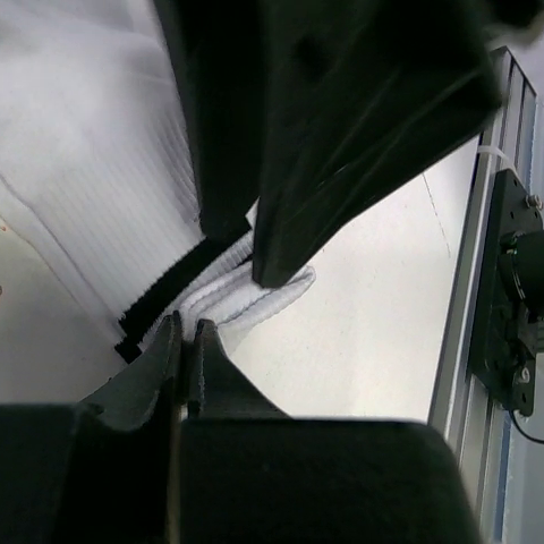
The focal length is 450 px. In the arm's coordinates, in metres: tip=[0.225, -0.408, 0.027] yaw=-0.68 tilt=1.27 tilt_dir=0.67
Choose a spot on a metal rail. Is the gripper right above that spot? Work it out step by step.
Metal rail: pixel (458, 329)
Where the gripper would land: (170, 334)
Offset right in the picture ~ 0.213 m
Offset up in the picture ~ 0.029 m
Picture right, in the arm's axes = (cos(yaw), sin(yaw)) = (cos(-0.68), sin(-0.68)) = (0.778, -0.629)
Picture up, in the arm's axes = (-sin(yaw), cos(yaw)) = (0.629, 0.778)
Move = offset right * picture right + offset up * picture up = 0.213 * (0.778, -0.629) + 0.029 * (0.629, 0.778) = (0.184, -0.111) m
Target = tip + move = (0.225, -0.408) + (0.184, -0.111) = (0.409, -0.519) m
Length of the move = sqrt(0.184**2 + (-0.111)**2) = 0.215 m
Lined up (within 0.02 m)? 0.215 >= 0.02, so no
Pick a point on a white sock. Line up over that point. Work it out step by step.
White sock: pixel (76, 136)
Where the gripper would land: (170, 334)
Offset right in the picture ~ -0.043 m
Offset up in the picture ~ 0.063 m
Picture right, in the arm's axes = (cos(yaw), sin(yaw)) = (cos(-0.68), sin(-0.68)) = (0.778, -0.629)
Picture up, in the arm's axes = (-sin(yaw), cos(yaw)) = (0.629, 0.778)
Move = offset right * picture right + offset up * picture up = -0.043 * (0.778, -0.629) + 0.063 * (0.629, 0.778) = (0.006, 0.076) m
Target = tip + move = (0.225, -0.408) + (0.006, 0.076) = (0.231, -0.332) m
Length of the move = sqrt(0.006**2 + 0.076**2) = 0.076 m
Lined up to begin with (within 0.02 m)? 0.076 >= 0.02, so no
